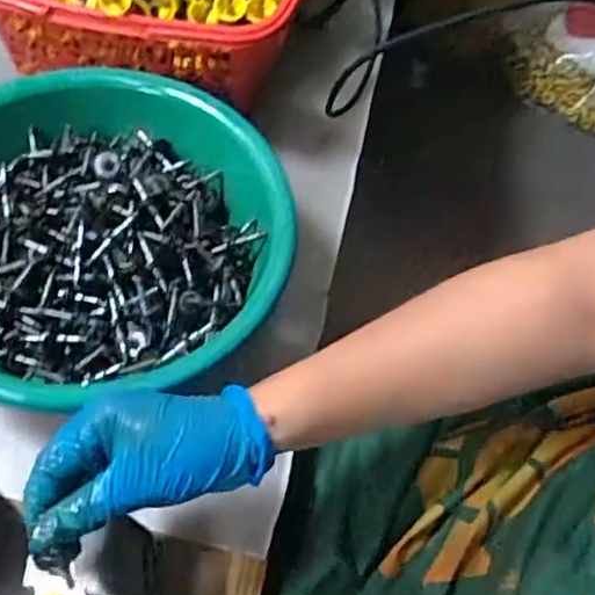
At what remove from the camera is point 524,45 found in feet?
4.762

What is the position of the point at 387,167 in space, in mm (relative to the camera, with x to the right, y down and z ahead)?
(195, -279, 1619)

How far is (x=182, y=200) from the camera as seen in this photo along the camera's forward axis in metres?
0.524

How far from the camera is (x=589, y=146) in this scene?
5.076ft

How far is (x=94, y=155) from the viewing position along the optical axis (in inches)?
21.20

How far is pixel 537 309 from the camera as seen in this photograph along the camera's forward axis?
39.5 centimetres

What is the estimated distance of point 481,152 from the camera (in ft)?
5.135

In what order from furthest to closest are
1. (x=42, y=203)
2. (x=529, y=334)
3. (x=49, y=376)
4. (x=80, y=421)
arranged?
(x=42, y=203)
(x=49, y=376)
(x=529, y=334)
(x=80, y=421)

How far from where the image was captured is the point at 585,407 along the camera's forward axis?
504mm

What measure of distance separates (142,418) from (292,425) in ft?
0.251

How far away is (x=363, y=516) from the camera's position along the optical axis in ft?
1.574

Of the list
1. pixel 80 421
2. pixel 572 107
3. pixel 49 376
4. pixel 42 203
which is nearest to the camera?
pixel 80 421

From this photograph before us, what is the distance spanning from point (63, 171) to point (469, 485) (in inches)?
14.50

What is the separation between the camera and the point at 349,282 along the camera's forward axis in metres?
1.736

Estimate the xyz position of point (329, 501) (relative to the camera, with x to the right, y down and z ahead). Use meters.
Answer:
(0.023, 0.142, 0.487)

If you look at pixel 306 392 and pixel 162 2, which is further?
pixel 162 2

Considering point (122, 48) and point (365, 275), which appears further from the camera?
point (365, 275)

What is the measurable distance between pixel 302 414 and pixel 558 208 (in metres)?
1.433

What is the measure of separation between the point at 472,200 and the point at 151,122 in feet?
3.895

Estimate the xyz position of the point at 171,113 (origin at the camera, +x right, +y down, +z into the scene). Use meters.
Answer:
(-0.096, -0.137, 0.552)

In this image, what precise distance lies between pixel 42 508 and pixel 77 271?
0.199 meters

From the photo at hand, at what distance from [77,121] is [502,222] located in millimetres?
1278

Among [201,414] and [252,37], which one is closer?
[201,414]
